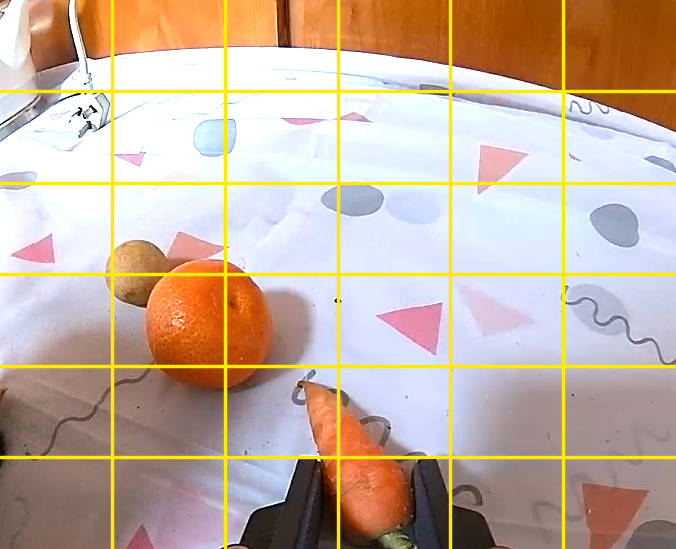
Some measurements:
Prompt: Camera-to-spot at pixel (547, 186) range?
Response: 21.4 centimeters

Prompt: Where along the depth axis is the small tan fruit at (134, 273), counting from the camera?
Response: 15.6 centimeters

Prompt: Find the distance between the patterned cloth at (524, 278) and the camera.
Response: 18.1 centimeters

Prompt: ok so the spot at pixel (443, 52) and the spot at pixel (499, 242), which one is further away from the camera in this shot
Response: the spot at pixel (443, 52)

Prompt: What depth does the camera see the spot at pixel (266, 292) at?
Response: 17.2 centimeters

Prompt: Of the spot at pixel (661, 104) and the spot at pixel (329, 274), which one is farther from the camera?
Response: the spot at pixel (661, 104)

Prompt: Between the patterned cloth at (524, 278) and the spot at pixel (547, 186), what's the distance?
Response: 6.5 centimeters

